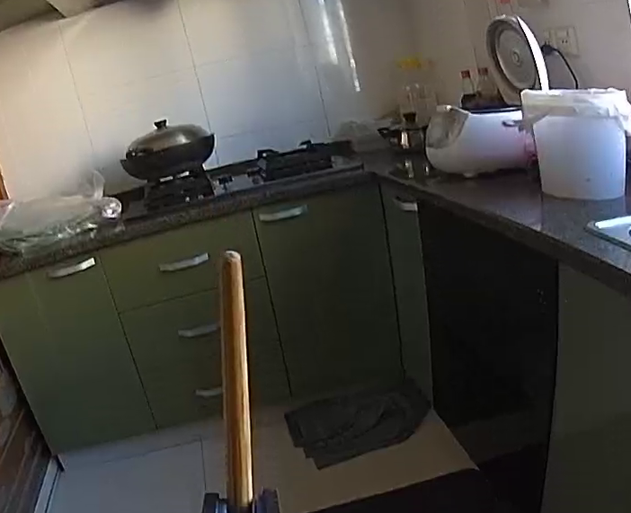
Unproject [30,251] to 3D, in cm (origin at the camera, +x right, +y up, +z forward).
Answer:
(-86.8, 4.7, 155.2)

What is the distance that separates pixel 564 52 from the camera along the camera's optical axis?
4.690 ft

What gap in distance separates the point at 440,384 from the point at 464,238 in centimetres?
54.2

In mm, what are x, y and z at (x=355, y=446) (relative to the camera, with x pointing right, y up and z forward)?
(135, -588, 1670)

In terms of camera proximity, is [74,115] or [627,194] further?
[74,115]

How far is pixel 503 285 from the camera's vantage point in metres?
1.078

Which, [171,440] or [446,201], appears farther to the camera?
[171,440]

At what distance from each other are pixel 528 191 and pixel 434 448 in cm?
84.8

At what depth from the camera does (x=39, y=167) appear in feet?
6.343

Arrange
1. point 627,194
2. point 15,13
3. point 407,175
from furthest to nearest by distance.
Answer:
1. point 15,13
2. point 407,175
3. point 627,194

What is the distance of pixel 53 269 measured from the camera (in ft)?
5.019

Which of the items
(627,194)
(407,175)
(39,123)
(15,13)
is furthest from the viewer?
(39,123)

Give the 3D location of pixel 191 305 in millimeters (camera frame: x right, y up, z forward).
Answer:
(-378, -146, 1668)

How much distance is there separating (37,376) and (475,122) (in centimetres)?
150.3

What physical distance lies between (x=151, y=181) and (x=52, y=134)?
51.9cm

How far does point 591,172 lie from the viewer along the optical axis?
3.380 feet

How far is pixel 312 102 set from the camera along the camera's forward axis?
2.140 meters

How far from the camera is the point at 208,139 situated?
1766mm

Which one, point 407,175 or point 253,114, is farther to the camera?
point 253,114

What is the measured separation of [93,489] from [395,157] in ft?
4.838

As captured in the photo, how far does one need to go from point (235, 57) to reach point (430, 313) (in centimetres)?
121.9

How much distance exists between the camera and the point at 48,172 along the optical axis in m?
1.944

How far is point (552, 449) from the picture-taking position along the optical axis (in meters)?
0.974
